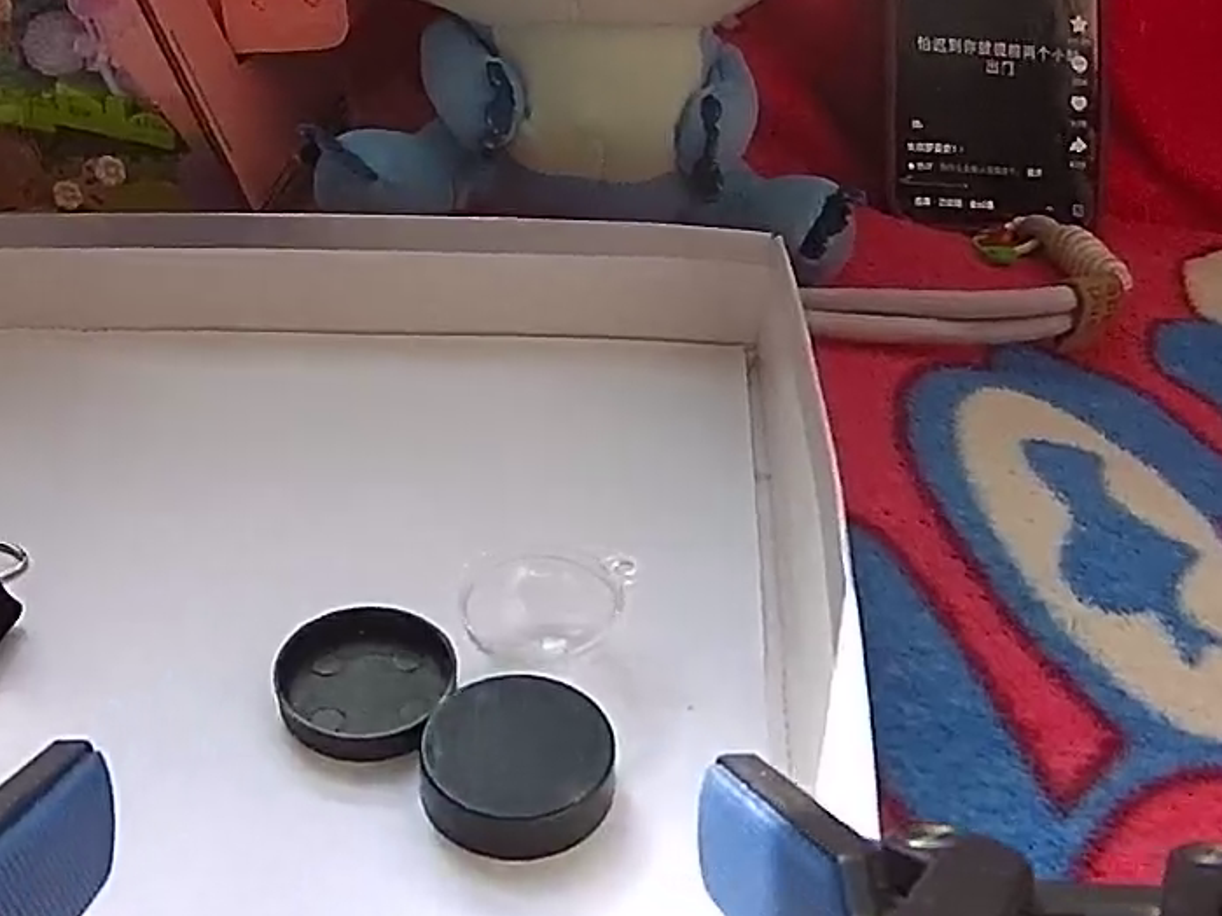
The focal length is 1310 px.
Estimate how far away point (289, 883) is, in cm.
20.6
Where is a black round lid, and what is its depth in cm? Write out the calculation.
Pixel: (516, 747)
Edge pixels: (422, 767), (614, 767)
Size in pixels = 614 - 422 = 192 px
Actual size ≈ 3.2 cm
Depth = focal length × actual size / size in pixels = 1310 × 3.2 / 192 = 21.8 cm
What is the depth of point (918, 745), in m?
0.223
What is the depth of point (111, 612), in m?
0.259
